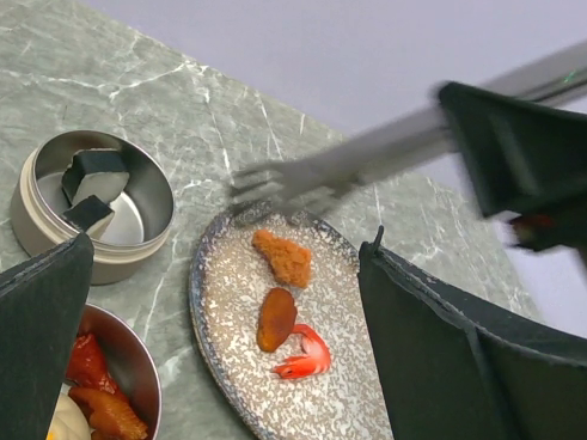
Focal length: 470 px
Input: The orange crumbly chunk left or right of gripper?
[A] left [B] right
Output: B
Input: Imagine sliding the red shrimp near x=310, y=352 to where the orange crumbly chunk near x=282, y=257 is: how far left/right, up/down and forward/back does it go, by the camera's axes?
[A] 2.1cm to the left, 7.8cm down and 3.9cm forward [B] 2.1cm to the left, 7.8cm up and 3.9cm forward [C] 2.1cm to the right, 7.8cm up and 3.9cm forward [D] 2.1cm to the right, 7.8cm down and 3.9cm forward
Output: B
Input: Tell me the move, in the camera's own directions (left/right, up/down, forward/back), that brings the speckled plate near x=340, y=429 to where the red shrimp near x=310, y=352 is.
[A] 2.2cm to the right, 5.8cm up and 2.3cm forward [B] 2.2cm to the left, 5.8cm down and 2.3cm forward [C] 2.2cm to the right, 5.8cm down and 2.3cm forward [D] 2.2cm to the left, 5.8cm up and 2.3cm forward
Output: D
